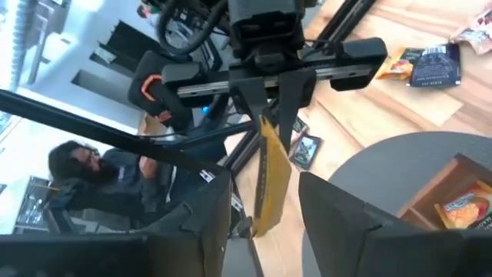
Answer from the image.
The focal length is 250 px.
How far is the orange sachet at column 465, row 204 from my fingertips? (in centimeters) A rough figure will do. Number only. 29
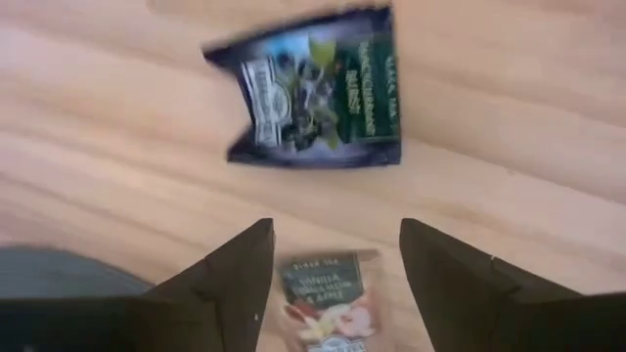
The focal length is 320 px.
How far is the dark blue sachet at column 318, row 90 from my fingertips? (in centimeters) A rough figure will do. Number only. 6
